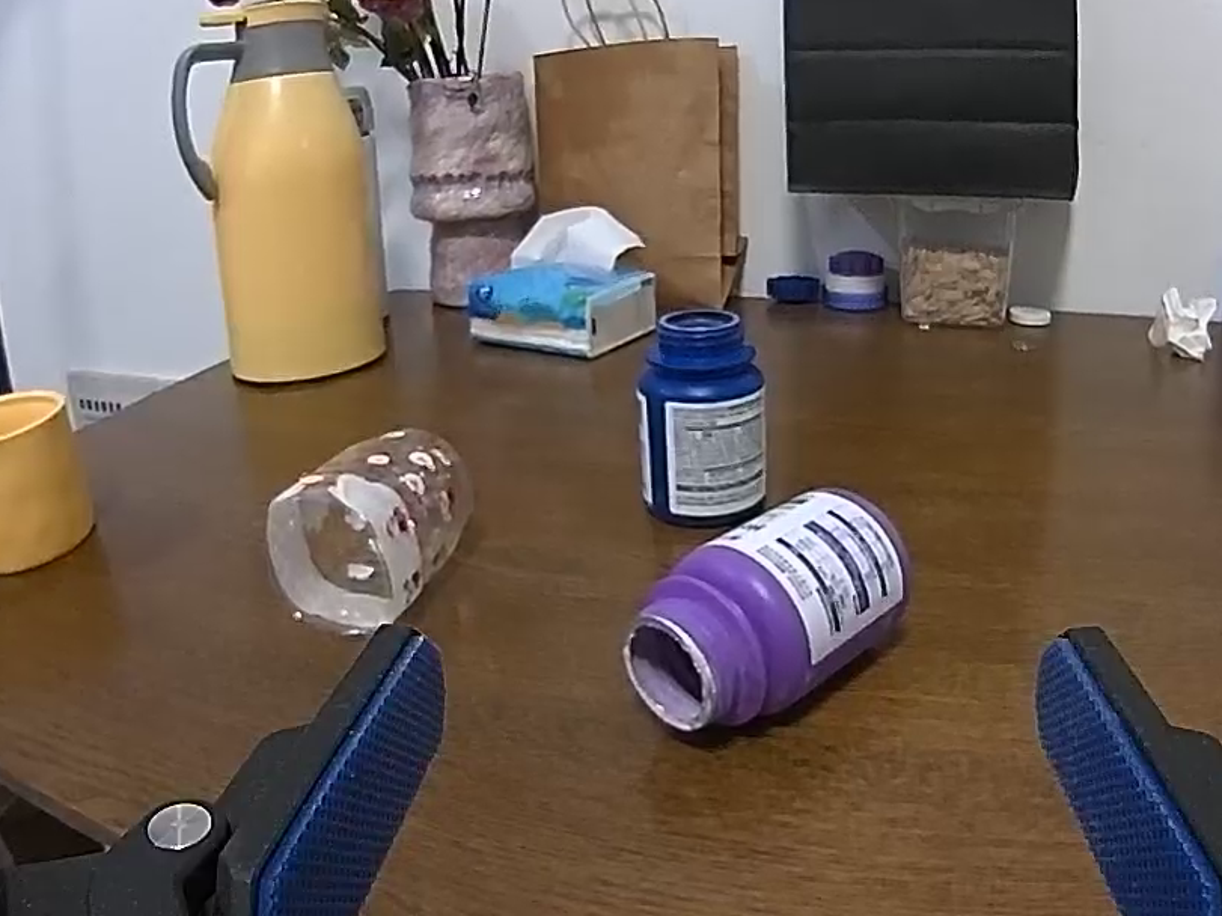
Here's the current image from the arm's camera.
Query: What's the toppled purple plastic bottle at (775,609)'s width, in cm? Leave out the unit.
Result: 6.2
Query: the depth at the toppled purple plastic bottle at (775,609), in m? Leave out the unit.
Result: 0.291
